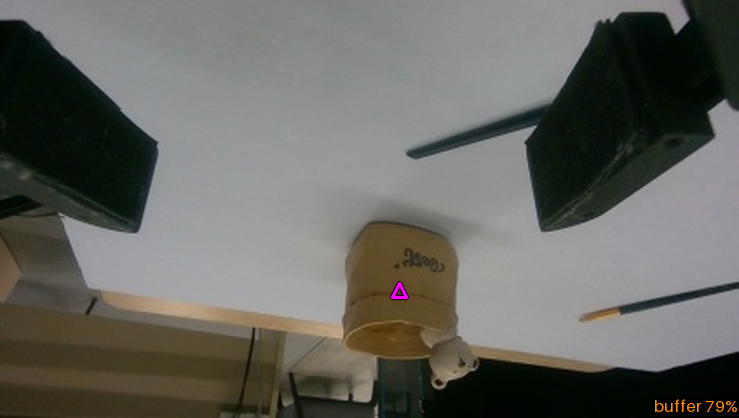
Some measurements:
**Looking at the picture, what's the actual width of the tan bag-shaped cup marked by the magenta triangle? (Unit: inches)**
2.9 inches

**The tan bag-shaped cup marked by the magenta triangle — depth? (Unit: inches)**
9.6 inches

